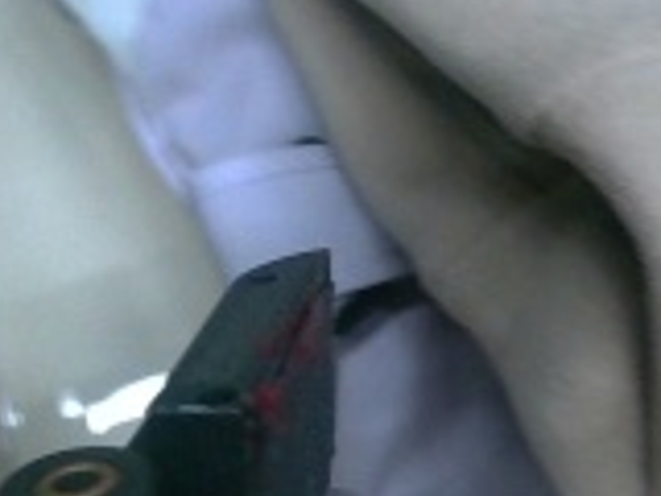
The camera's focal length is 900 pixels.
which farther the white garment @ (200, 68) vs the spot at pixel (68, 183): The spot at pixel (68, 183).
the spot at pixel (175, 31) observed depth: 16.7 centimeters.
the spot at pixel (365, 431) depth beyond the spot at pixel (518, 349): 2.4 centimeters.
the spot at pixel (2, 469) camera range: 18.7 centimeters.
